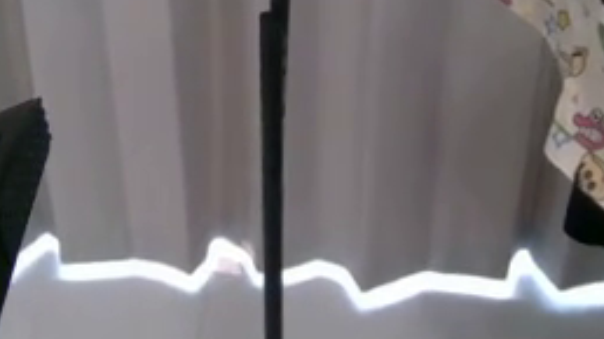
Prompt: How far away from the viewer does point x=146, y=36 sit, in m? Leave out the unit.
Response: 1.29

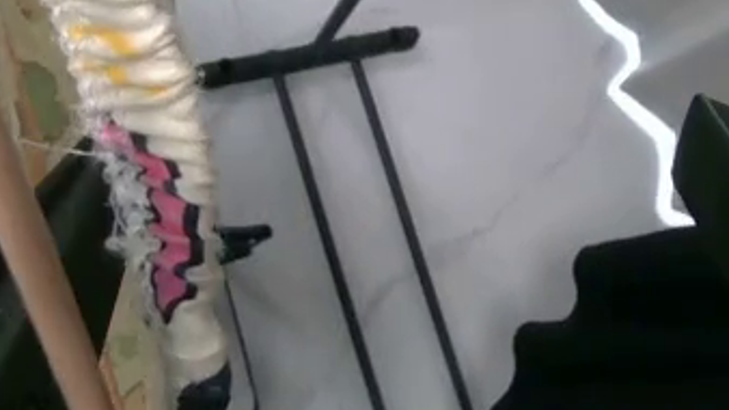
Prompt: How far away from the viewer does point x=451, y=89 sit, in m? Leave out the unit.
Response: 1.24

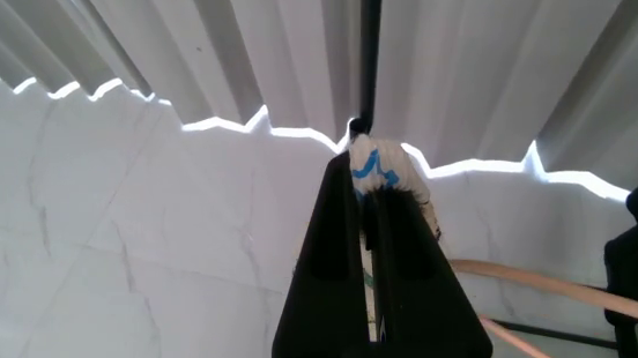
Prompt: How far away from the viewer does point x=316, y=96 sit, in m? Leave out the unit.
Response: 1.20

